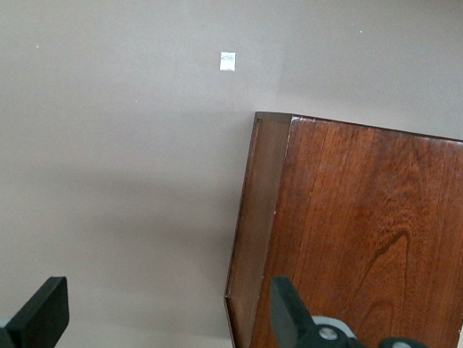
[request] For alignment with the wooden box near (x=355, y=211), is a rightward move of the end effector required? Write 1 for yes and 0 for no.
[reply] 1
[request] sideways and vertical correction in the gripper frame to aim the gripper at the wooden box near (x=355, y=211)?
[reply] Right: 0.20m, down: 0.02m.
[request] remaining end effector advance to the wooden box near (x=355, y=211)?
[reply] 0.23m.
